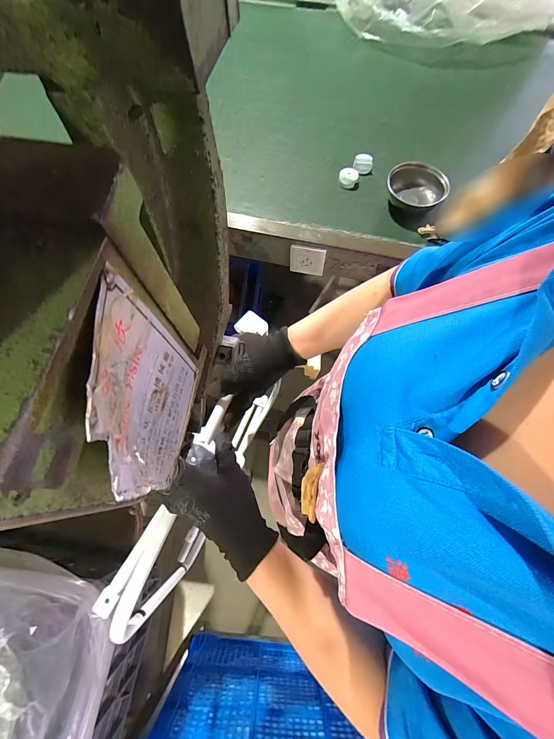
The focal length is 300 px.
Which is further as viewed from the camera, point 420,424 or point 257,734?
point 257,734

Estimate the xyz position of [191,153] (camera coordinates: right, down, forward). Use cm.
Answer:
(-4.0, -10.1, 13.8)

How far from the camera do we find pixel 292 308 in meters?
1.75

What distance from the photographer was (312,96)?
38.46 inches

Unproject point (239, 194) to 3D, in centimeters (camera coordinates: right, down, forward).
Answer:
(-10.0, -46.6, 78.9)

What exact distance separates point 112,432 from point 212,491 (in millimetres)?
238

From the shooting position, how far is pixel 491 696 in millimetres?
139

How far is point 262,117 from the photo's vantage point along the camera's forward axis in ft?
3.07

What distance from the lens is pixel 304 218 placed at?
737 mm

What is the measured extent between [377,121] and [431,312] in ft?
3.06

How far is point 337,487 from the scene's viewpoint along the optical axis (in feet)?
0.73

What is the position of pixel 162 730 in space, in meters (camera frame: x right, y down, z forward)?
(-0.265, 0.833, 0.683)

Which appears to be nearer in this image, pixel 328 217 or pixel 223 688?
pixel 328 217

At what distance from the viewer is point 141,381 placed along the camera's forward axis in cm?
12.1

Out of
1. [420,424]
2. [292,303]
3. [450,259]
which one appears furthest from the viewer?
[292,303]

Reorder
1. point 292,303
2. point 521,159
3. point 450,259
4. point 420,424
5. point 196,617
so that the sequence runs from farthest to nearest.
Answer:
1. point 292,303
2. point 196,617
3. point 521,159
4. point 450,259
5. point 420,424

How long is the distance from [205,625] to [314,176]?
166.4 centimetres

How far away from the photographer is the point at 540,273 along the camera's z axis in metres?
0.18

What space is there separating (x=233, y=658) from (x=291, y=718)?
0.29 metres

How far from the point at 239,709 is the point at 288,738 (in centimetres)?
14.8

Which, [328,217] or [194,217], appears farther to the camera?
[328,217]

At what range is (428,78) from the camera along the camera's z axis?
0.86 meters

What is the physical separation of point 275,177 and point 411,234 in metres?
0.41
